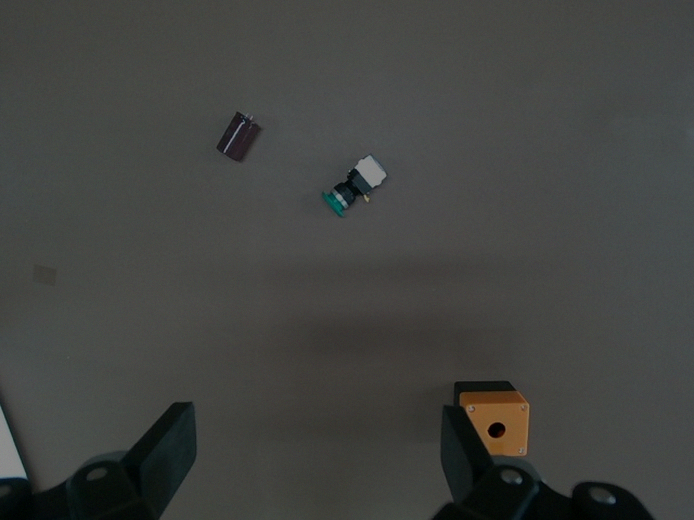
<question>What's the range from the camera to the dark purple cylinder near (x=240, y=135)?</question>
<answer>49.4 centimeters.</answer>
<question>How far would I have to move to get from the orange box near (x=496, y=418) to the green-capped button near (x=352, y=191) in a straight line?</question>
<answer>32.6 centimeters.</answer>
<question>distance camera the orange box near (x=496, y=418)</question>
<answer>50.7 centimeters.</answer>
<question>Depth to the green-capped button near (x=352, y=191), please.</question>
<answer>50.6 centimeters.</answer>
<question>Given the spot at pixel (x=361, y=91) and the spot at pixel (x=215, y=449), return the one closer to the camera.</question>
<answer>The spot at pixel (x=361, y=91).</answer>
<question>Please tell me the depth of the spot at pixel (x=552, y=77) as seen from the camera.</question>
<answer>50.1 centimeters.</answer>
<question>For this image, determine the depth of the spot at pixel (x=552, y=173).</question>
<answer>51.9 centimeters.</answer>
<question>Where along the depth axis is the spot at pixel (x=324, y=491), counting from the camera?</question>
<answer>59.4 centimeters.</answer>
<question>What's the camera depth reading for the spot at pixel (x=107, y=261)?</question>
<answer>54.2 centimeters.</answer>
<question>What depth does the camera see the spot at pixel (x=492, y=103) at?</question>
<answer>50.6 centimeters.</answer>
